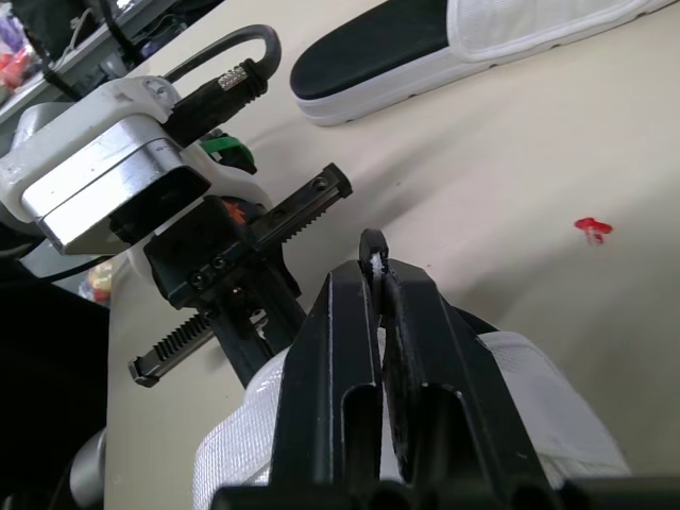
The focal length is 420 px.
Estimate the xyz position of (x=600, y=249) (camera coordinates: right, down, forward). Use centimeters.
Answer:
(9.7, -0.2, 15.2)

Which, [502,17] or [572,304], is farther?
[502,17]

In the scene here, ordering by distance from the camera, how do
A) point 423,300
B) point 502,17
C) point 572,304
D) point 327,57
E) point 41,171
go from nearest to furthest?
point 423,300, point 41,171, point 572,304, point 502,17, point 327,57

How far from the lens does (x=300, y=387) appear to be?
6.3cm

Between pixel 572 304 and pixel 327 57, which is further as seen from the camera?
pixel 327 57

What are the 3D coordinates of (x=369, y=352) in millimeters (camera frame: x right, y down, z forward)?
(4, 15, 66)

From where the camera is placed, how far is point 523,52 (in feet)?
0.714

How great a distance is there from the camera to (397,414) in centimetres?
7.1

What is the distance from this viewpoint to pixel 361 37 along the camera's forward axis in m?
0.273

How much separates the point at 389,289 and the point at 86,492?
38.8cm

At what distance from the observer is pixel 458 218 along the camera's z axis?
0.191 metres

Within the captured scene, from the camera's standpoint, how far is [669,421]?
11.8 cm

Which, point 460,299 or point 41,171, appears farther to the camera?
point 460,299

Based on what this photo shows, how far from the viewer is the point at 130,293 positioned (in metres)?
0.286

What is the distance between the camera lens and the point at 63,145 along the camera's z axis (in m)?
0.103

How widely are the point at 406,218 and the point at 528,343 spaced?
0.387 feet

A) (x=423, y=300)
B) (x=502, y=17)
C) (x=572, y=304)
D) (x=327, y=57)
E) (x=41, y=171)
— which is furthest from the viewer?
(x=327, y=57)

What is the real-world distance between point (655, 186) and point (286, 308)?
14.7 cm

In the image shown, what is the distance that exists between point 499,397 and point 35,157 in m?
0.117

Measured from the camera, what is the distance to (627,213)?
6.08 inches

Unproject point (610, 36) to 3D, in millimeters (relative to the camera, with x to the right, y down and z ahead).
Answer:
(137, -111, 207)

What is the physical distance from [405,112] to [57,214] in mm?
200

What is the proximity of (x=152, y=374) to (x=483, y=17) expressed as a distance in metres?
0.235
